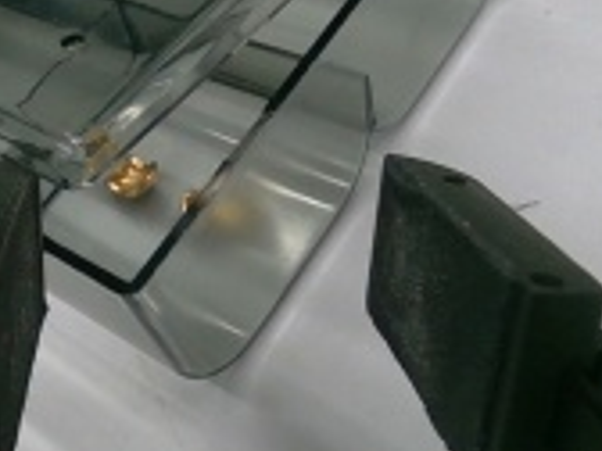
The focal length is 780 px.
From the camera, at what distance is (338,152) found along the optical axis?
14.4 cm

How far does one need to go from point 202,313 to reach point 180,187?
0.166 ft

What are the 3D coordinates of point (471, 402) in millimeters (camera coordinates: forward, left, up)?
(84, -17, -18)

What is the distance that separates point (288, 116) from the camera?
0.121 m

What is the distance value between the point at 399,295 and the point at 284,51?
9.8 centimetres

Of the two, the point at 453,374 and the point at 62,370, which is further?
the point at 62,370

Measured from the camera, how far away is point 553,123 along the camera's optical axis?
16.4 cm

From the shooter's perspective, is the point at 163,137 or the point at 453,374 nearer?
the point at 453,374

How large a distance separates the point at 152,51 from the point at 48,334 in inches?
2.64

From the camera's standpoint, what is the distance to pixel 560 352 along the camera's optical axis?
78 mm

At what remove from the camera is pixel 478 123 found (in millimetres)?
166

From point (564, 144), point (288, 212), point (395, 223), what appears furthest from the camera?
point (564, 144)

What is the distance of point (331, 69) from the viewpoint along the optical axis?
0.419 ft

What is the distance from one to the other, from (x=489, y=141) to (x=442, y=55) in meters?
0.022

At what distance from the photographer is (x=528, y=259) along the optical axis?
80 millimetres

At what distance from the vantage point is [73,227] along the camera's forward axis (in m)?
0.165

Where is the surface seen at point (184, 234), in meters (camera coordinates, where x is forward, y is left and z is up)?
(0.108, 0.016, -0.001)

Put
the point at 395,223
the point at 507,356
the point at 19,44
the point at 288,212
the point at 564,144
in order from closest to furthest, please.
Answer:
1. the point at 507,356
2. the point at 395,223
3. the point at 288,212
4. the point at 564,144
5. the point at 19,44

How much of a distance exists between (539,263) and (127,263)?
98mm

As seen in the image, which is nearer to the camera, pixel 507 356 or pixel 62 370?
pixel 507 356

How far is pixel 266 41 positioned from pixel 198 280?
8.8 centimetres

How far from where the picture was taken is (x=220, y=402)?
5.60 inches

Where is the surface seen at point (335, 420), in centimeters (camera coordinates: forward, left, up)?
(13.8, -0.5, -3.3)
